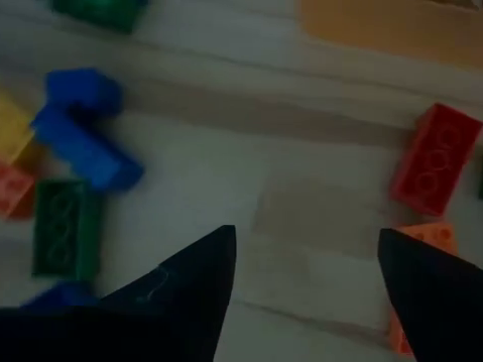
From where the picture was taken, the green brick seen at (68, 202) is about 21 cm away.
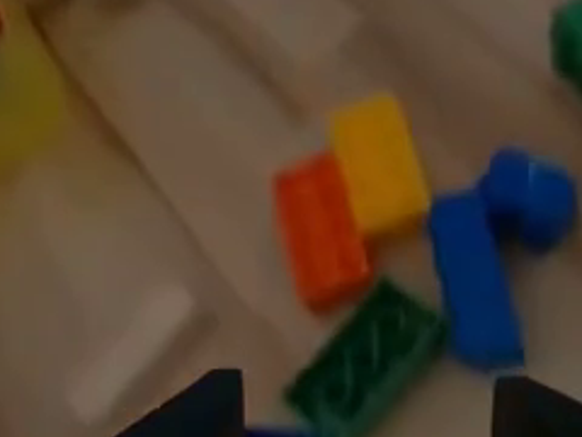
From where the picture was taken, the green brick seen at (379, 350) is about 30 cm away.
